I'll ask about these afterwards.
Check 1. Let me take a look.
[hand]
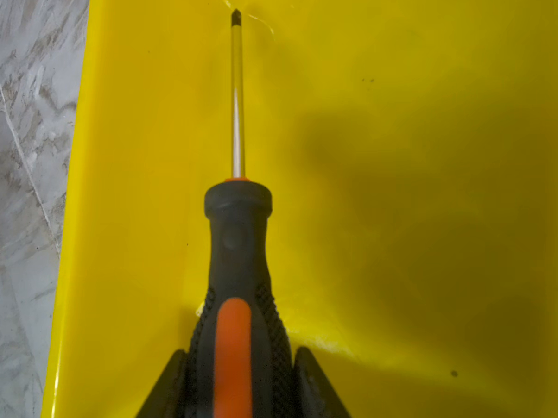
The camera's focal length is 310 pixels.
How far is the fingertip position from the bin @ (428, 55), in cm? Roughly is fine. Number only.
13
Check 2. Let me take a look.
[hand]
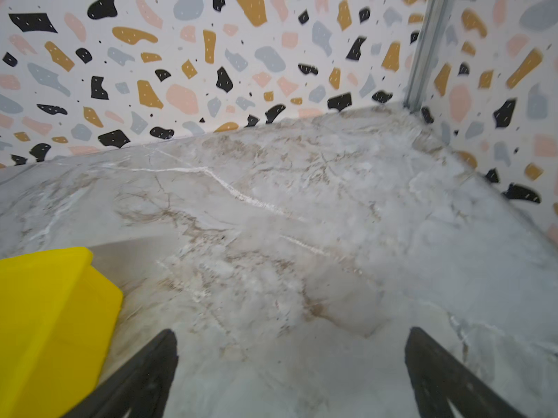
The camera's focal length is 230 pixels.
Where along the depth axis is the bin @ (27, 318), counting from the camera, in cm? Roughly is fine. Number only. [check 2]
21
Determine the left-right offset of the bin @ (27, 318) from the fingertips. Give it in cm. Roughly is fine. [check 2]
left 23
